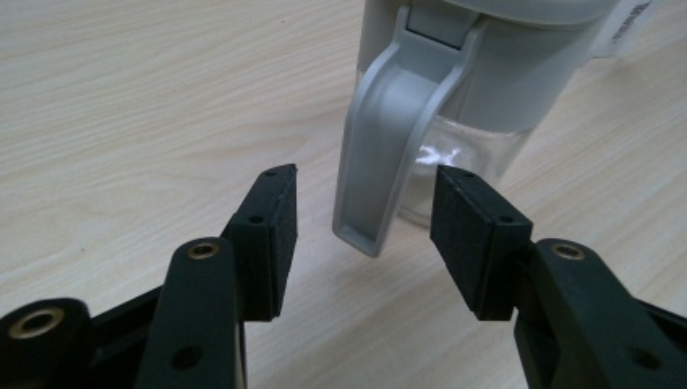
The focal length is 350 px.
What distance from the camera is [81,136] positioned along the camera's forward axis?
0.639 ft

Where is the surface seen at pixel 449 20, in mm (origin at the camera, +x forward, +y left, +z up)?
(92, -28, 46)

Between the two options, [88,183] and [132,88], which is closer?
[88,183]

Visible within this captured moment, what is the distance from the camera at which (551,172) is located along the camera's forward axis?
0.648 feet

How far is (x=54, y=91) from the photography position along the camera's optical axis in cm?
21.6

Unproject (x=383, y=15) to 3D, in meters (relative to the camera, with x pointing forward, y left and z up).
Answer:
(0.106, -0.013, 0.054)

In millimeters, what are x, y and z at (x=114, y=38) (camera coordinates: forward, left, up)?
(253, 165, 113)

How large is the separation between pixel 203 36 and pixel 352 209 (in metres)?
0.210

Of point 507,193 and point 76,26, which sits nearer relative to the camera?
point 507,193

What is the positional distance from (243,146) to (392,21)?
0.120 m

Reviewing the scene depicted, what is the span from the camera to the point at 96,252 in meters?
0.156

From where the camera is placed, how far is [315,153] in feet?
0.646

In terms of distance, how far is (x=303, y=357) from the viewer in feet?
0.444

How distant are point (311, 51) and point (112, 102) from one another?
0.135m

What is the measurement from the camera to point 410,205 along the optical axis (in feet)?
0.543

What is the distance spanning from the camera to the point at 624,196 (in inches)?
7.48

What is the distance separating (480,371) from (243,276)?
0.350 feet

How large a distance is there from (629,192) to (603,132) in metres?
0.048

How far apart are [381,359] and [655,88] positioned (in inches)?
10.95

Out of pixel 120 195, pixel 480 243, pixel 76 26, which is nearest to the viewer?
pixel 480 243

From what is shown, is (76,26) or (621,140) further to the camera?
(76,26)

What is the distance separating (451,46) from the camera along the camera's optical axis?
96 millimetres

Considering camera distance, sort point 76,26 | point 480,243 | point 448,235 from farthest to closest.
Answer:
point 76,26, point 448,235, point 480,243
